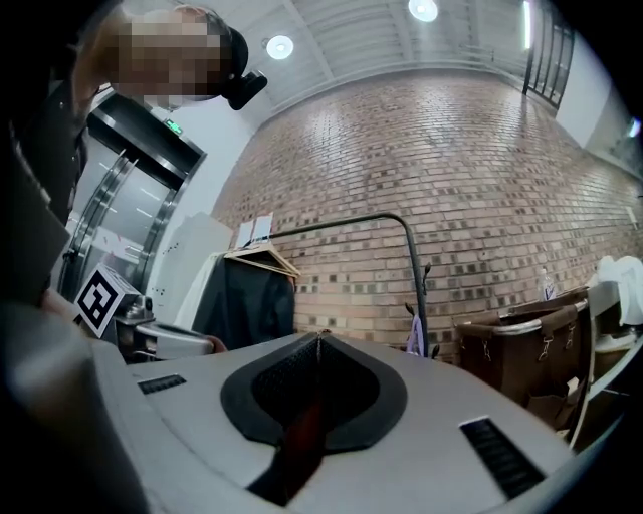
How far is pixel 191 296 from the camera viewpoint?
64.8 cm

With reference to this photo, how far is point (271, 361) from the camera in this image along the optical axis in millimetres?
68

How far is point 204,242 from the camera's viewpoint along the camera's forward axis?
3.912 ft

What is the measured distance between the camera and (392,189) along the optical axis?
89.3cm

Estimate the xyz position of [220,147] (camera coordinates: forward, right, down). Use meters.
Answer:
(2.143, -1.884, -2.033)

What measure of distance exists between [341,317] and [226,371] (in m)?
0.78

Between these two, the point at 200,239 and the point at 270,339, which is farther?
the point at 200,239

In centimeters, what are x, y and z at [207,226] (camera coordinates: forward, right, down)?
(123.1, -108.9, -28.5)

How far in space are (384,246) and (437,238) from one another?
0.962 ft

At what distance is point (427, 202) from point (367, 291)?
63.9cm

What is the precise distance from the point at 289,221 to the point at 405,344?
110.2 centimetres

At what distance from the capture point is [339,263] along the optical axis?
2.877ft

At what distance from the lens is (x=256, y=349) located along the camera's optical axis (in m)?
0.08

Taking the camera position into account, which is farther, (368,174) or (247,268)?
(368,174)

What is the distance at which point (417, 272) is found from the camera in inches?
19.33

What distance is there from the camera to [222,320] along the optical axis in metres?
0.58

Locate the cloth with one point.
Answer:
[296, 443]
